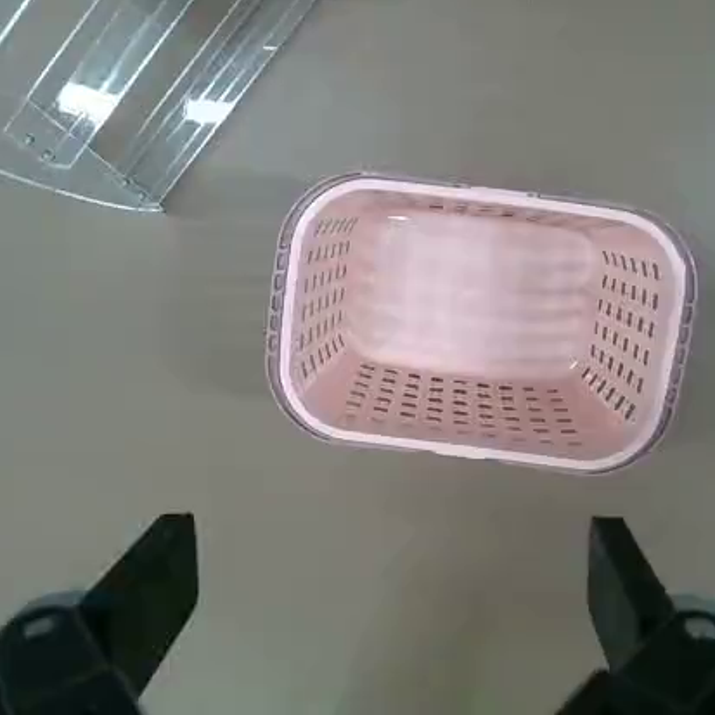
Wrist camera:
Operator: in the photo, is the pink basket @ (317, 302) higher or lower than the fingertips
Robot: higher
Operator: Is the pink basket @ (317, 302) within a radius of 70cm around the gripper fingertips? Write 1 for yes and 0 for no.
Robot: 1
